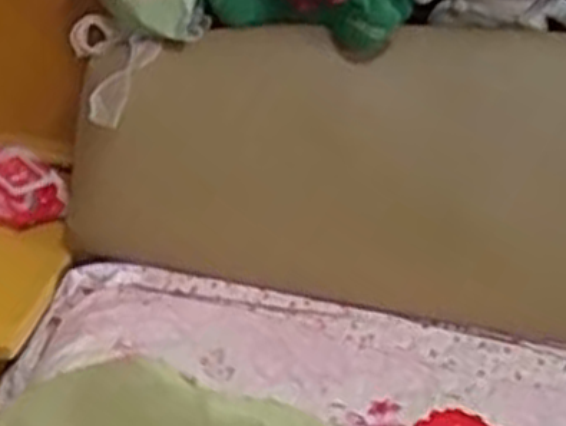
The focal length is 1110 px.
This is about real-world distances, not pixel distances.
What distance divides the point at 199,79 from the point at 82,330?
337 mm

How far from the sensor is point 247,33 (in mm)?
1293

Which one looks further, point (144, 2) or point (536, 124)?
point (536, 124)

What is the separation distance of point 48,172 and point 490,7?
0.597 m

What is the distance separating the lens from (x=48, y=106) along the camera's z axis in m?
1.423

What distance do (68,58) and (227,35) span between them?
216mm

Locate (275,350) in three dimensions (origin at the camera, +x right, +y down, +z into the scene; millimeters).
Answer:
(-8, 157, 1266)

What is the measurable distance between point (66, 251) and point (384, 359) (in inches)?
16.36

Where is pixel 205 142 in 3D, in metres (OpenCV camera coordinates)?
(-0.097, -0.087, 1.388)

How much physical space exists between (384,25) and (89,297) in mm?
462

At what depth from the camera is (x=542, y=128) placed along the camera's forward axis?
4.602ft

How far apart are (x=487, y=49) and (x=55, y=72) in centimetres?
53.2

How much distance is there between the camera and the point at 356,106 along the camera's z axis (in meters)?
1.226

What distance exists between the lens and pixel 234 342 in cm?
126.4

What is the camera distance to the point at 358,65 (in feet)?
4.034

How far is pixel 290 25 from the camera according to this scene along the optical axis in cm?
124.2

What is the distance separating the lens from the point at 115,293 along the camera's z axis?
1.312m

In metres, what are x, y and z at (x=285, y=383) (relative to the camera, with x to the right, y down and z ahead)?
(0.003, 0.191, 1.238)

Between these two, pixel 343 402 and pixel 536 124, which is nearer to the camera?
pixel 343 402

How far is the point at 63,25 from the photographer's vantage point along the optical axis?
137.1 centimetres
